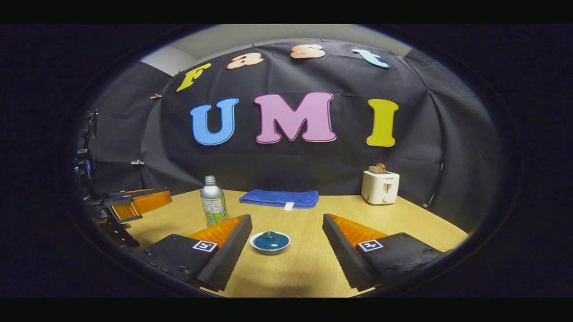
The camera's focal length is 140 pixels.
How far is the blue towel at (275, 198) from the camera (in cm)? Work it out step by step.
Actual size ≈ 35.1 cm
Endpoints: (239, 198), (317, 199)
Apparent size = √((317 − 239)² + (199 − 198)²) = 78 px
Distance from the camera = focal length × actual size ÷ apparent size = 140 × 35.1 ÷ 78 = 63.0 cm
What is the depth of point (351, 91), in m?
0.445
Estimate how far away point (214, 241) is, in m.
0.078
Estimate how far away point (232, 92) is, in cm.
53.3
